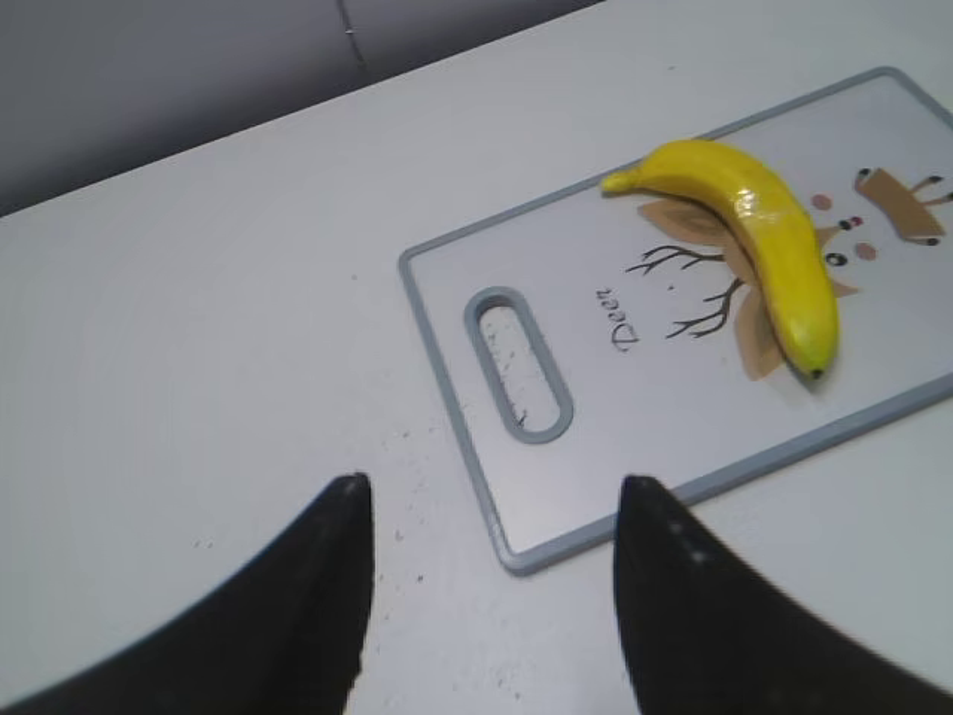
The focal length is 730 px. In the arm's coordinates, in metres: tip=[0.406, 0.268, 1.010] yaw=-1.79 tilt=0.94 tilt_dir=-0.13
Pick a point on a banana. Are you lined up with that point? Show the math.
Banana: at (706, 172)
Spot straight below the gripper: (553, 711)
Error right in the image ≈ 0.101 m
Error up in the image ≈ 0.269 m
Image right, in the arm's axes = (cos(yaw), sin(yaw)) = (cos(-1.79), sin(-1.79)) = (-0.217, -0.976)
Image up, in the arm's axes = (-sin(yaw), cos(yaw)) = (0.976, -0.217)
Move = error right × image right + error up × image up = 0.101 × (-0.217, -0.976) + 0.269 × (0.976, -0.217) = (0.241, -0.157) m
Target = tip + move = (0.406, 0.268) + (0.241, -0.157) = (0.647, 0.111) m
Length of the move = √(0.241² + (-0.157)²) = 0.288 m
Lined up (within 0.02 m)? 0.288 ≥ 0.02, so no
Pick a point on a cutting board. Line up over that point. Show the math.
Cutting board: at (600, 343)
Spot straight below the gripper: (553, 711)
Error right in the image ≈ 0.035 m
Error up in the image ≈ 0.181 m
Image right, in the arm's axes = (cos(yaw), sin(yaw)) = (cos(-1.79), sin(-1.79)) = (-0.217, -0.976)
Image up, in the arm's axes = (-sin(yaw), cos(yaw)) = (0.976, -0.217)
Move = error right × image right + error up × image up = 0.035 × (-0.217, -0.976) + 0.181 × (0.976, -0.217) = (0.169, -0.073) m
Target = tip + move = (0.406, 0.268) + (0.169, -0.073) = (0.575, 0.195) m
Length of the move = √(0.169² + (-0.073)²) = 0.184 m
Lined up before the move (within 0.02 m)? 0.184 ≥ 0.02, so no
